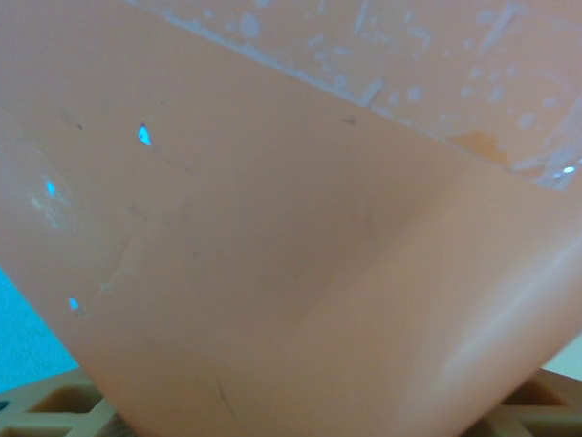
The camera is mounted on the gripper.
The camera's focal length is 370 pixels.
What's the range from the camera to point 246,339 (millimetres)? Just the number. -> 53
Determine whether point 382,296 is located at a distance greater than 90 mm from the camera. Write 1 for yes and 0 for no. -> 0
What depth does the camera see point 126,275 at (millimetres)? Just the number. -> 56
